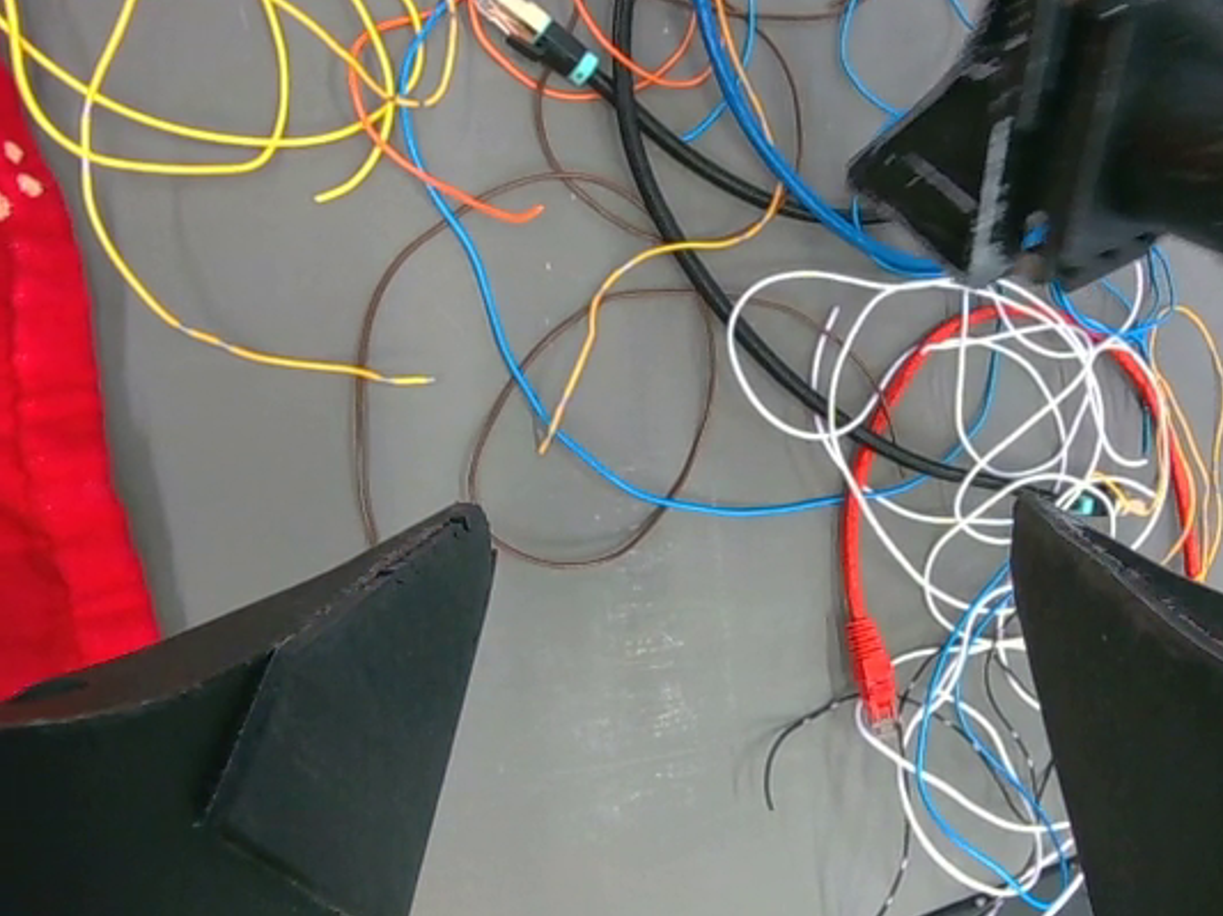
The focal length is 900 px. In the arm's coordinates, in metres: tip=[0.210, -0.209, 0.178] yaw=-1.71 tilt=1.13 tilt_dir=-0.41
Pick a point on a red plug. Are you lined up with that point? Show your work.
Red plug: at (863, 641)
Spot straight below the gripper: (506, 549)
Gap right in the image ~ 0.132 m
Gap up in the image ~ -0.032 m
Image right, in the arm's axes = (cos(yaw), sin(yaw)) = (cos(-1.71), sin(-1.71)) = (-0.139, -0.990)
Image up, in the arm's axes = (-sin(yaw), cos(yaw)) = (0.990, -0.139)
Move = gap right * image right + gap up * image up = 0.132 * (-0.139, -0.990) + (-0.032) * (0.990, -0.139) = (-0.050, -0.126) m
Target = tip + move = (0.210, -0.209) + (-0.050, -0.126) = (0.160, -0.335) m
Distance to move = sqrt((-0.050)**2 + (-0.126)**2) = 0.136 m
Lined up (within 0.02 m)? 0.136 >= 0.02, so no
